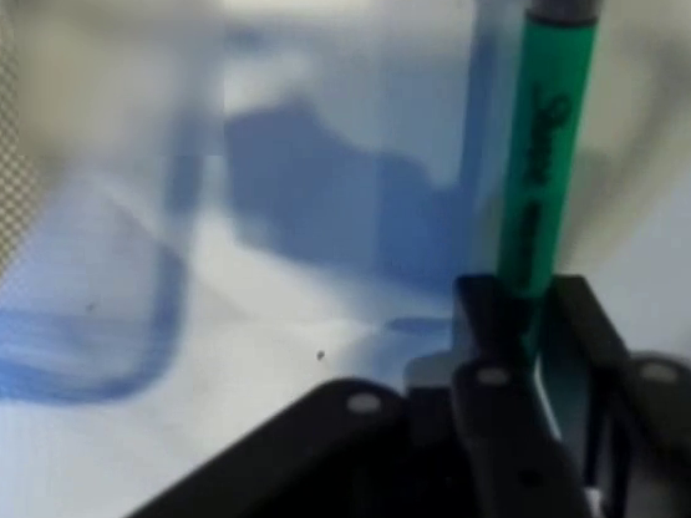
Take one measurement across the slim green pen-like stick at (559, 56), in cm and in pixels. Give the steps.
Actual span ≈ 1.1 cm
Endpoints: (520, 50), (592, 61)
Span in the image = √((592 − 520)² + (61 − 50)²) = 73 px
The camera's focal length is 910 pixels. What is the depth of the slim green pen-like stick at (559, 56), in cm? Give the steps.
Depth = focal length × actual span / span in the image = 910 × 1.1 / 73 = 13.7 cm
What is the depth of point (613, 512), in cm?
13.2
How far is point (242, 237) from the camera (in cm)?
16.4
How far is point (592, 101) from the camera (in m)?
0.154
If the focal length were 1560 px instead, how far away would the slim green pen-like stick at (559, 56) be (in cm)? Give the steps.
Depth = focal length × actual span / span in the image = 1560 × 1.1 / 73 = 23.5 cm
